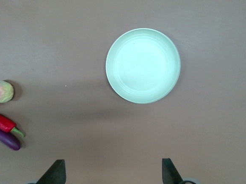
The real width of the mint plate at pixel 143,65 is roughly 23.1cm.
